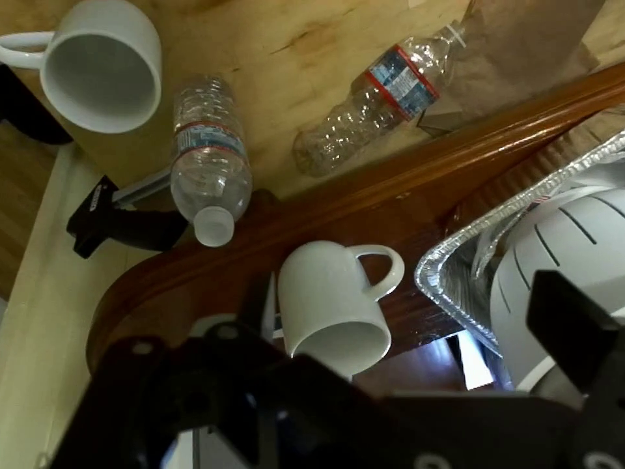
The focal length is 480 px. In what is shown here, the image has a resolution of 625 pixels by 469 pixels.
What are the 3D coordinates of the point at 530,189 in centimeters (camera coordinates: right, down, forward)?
(16.3, -3.4, 35.7)

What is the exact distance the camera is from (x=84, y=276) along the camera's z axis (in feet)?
2.486

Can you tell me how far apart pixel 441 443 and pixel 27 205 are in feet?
5.751

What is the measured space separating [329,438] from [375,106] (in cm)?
42.0

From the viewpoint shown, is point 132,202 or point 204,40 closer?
point 204,40

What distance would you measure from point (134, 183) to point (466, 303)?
14.51 inches

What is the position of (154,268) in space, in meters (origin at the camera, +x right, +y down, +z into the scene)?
(-0.145, 0.031, 0.438)

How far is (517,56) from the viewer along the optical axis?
19.98 inches

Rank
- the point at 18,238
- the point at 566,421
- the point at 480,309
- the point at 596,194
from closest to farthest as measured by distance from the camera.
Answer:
the point at 566,421 < the point at 596,194 < the point at 480,309 < the point at 18,238

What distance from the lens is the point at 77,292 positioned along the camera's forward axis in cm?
73.7

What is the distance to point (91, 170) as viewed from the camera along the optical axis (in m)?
0.960

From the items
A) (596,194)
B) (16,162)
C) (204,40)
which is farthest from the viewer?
(16,162)

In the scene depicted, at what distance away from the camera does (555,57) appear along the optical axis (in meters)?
0.517

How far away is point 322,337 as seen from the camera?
0.393m

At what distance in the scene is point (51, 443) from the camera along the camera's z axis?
1.883ft

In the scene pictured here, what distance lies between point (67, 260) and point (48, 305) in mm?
89

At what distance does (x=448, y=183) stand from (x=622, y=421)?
341 mm

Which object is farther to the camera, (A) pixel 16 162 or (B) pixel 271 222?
(A) pixel 16 162

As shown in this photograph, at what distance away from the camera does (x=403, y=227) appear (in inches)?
17.07

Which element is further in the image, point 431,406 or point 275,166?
point 275,166

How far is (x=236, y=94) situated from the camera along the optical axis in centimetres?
48.1

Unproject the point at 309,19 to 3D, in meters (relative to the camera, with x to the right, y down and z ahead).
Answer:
(-0.003, -0.199, 0.445)

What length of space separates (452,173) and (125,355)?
345 mm
